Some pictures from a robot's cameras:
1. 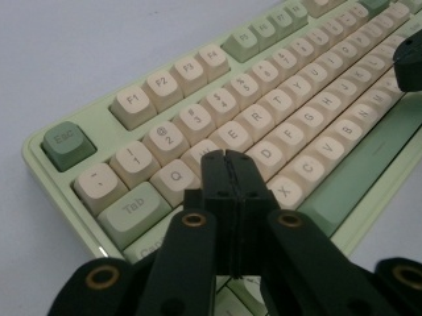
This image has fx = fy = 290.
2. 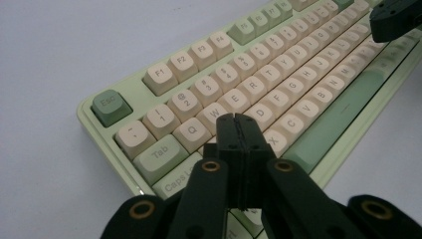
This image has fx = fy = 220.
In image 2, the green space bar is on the right.
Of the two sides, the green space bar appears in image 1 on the right.
